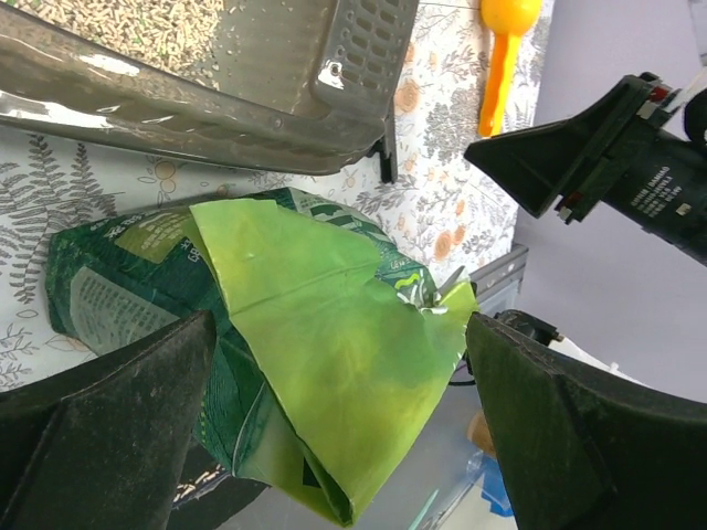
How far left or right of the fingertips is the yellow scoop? Right by 170 mm
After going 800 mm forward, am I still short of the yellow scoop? No
